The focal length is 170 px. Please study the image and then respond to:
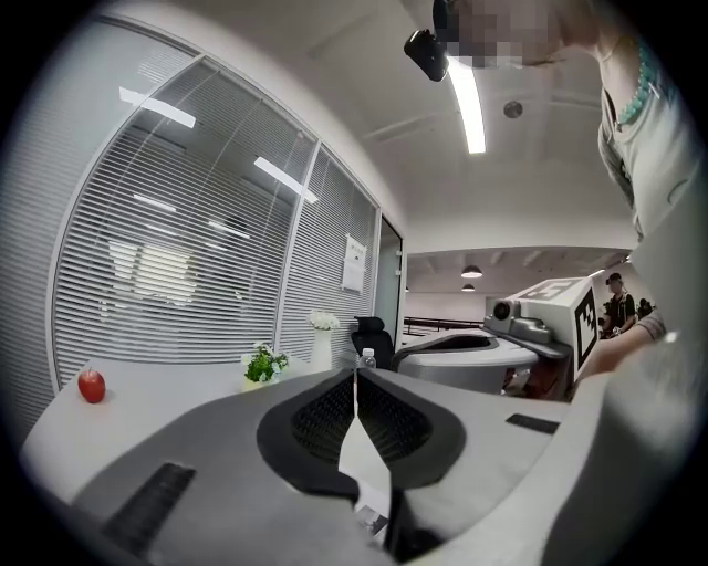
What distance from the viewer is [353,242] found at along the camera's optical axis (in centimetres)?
156.9

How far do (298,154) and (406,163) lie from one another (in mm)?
2309

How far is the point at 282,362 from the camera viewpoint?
503 millimetres

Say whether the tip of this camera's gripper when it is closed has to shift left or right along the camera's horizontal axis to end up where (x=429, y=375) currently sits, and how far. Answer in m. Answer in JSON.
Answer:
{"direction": "right", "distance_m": 0.037}

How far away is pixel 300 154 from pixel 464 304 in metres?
4.891

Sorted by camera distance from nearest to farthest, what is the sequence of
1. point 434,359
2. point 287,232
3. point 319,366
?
1. point 434,359
2. point 319,366
3. point 287,232

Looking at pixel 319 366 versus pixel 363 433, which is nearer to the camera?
pixel 363 433

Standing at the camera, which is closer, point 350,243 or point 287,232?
point 287,232

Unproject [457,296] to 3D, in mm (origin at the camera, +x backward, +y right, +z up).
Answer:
(-4310, 2861, -370)

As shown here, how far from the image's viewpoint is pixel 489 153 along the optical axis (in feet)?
5.876

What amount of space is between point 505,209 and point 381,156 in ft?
7.267

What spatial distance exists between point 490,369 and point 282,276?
3.333 ft

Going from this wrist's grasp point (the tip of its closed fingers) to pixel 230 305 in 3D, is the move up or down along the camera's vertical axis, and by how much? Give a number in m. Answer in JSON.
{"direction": "down", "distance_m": 0.054}

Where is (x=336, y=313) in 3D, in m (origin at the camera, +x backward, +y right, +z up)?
(-1.353, -0.163, -0.245)

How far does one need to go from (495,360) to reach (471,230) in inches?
120.18

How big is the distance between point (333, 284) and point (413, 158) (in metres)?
2.671

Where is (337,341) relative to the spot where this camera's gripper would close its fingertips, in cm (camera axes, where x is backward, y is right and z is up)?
(-123.3, -16.4, -42.6)

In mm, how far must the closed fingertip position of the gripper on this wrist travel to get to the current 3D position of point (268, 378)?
471

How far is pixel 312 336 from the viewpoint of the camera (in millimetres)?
1119

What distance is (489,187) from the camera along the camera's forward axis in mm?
2267

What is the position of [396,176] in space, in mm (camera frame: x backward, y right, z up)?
(-2696, 729, 1973)

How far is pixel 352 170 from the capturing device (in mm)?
1544

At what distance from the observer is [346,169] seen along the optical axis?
150.3cm

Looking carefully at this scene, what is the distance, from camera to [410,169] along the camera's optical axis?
2.651m

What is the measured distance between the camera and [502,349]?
93 mm

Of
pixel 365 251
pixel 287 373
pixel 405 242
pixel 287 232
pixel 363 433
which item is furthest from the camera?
pixel 405 242

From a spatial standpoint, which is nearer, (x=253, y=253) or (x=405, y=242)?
(x=253, y=253)
